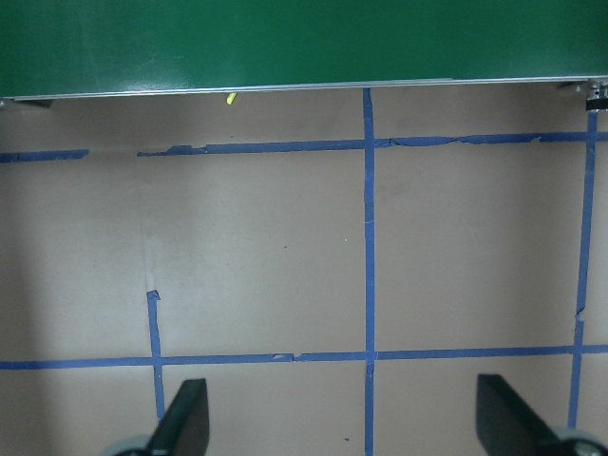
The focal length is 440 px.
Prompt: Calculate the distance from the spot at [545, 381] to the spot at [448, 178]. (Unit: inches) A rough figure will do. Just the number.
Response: 11

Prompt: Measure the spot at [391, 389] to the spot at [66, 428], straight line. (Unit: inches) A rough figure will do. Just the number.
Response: 15

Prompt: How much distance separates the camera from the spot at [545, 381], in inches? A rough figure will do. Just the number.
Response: 20

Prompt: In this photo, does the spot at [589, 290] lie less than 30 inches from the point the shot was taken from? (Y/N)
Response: Y

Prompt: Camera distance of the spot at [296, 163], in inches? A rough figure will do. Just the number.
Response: 19

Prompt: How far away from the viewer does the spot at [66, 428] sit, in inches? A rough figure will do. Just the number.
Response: 21

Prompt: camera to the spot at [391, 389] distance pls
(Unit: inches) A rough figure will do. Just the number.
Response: 20

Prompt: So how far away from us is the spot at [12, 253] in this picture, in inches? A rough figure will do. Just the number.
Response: 19

